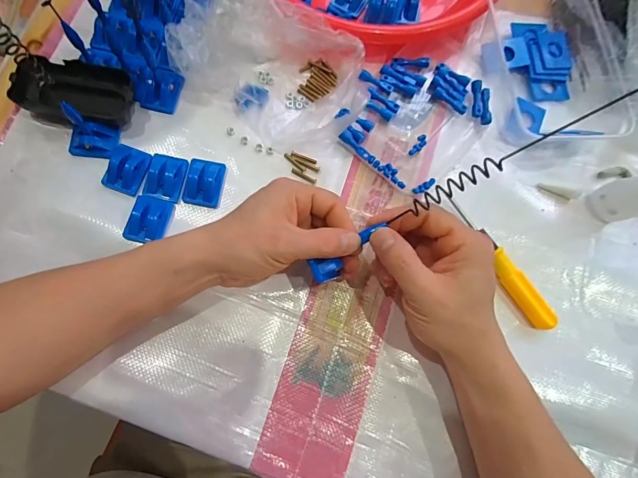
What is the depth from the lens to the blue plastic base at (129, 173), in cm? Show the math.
Edge pixels: (135, 148), (118, 192)
Real span across the line of sight ≈ 4.3 cm
Span in pixels = √((135 − 118)² + (192 − 148)²) = 47 px
Focal length ≈ 340 px
Distance from the camera = focal length × real span ÷ span in pixels = 340 × 4.3 ÷ 47 = 31.1 cm
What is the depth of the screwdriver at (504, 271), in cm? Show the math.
Edge pixels: (448, 200), (550, 329)
Real span across the line of sight ≈ 14.9 cm
Span in pixels = √((550 − 448)² + (329 − 200)²) = 164 px
Distance from the camera = focal length × real span ÷ span in pixels = 340 × 14.9 ÷ 164 = 30.9 cm
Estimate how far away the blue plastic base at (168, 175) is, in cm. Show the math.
Edge pixels: (171, 156), (159, 198)
Real span across the line of sight ≈ 4.1 cm
Span in pixels = √((171 − 159)² + (198 − 156)²) = 44 px
Distance from the camera = focal length × real span ÷ span in pixels = 340 × 4.1 ÷ 44 = 31.7 cm
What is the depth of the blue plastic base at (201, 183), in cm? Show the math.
Edge pixels: (208, 161), (199, 206)
Real span across the line of sight ≈ 4.3 cm
Span in pixels = √((208 − 199)² + (206 − 161)²) = 46 px
Distance from the camera = focal length × real span ÷ span in pixels = 340 × 4.3 ÷ 46 = 31.8 cm
